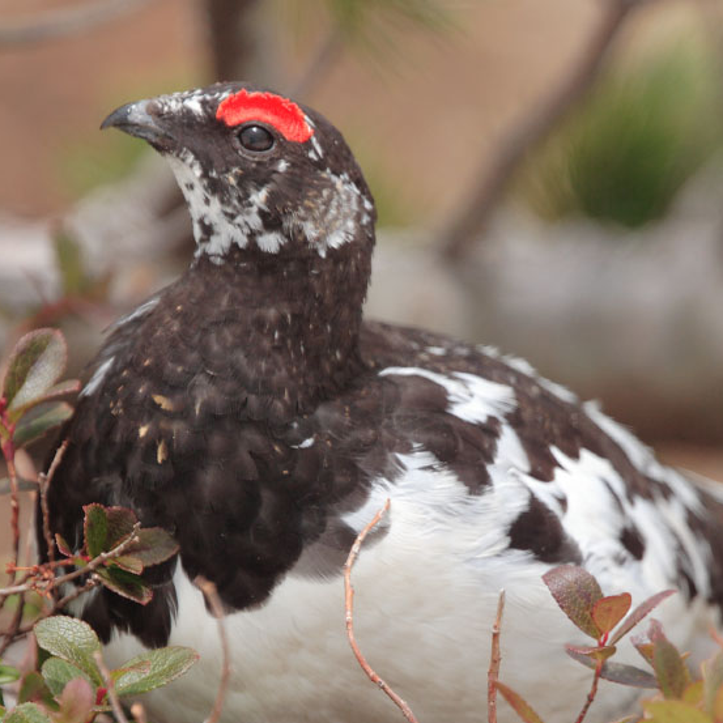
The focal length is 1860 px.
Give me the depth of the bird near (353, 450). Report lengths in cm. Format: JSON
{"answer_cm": 43}
